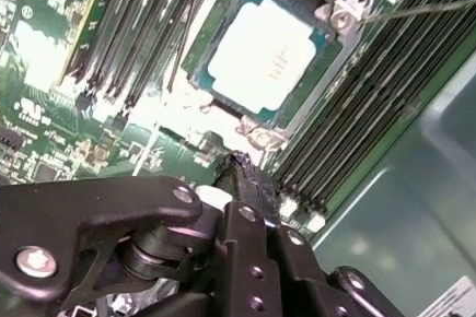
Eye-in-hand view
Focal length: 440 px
The cpu is roughly 43 mm across.
The distance from the camera to the thin lever comes out to 209 mm.
The estimated distance from the thin lever at (x=430, y=7) to the cpu at (x=265, y=58) is 84 mm.
The camera is separated from the green motherboard by 224 mm.
